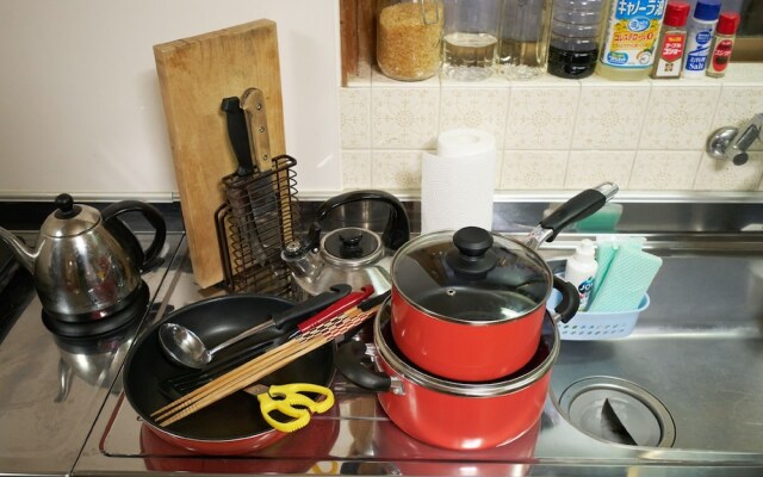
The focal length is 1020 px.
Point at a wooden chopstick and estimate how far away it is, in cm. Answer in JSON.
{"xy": [259, 367], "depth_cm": 123.8}
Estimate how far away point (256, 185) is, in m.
1.39
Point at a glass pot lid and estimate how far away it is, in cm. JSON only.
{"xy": [471, 276], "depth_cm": 115.6}
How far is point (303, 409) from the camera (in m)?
1.19
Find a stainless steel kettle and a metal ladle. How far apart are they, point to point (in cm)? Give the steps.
Stainless steel kettle: pixel (348, 246), depth ≈ 136.7 cm
Metal ladle: pixel (283, 320), depth ≈ 126.4 cm
Gap in the image plane ≈ 12.0 cm
Depth gap = 136.7 - 126.4 = 10.3 cm
Distance = sqrt(gap in the image plane^2 + depth gap^2) = sqrt(12.0^2 + 10.3^2) = 15.8 cm
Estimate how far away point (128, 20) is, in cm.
141.4
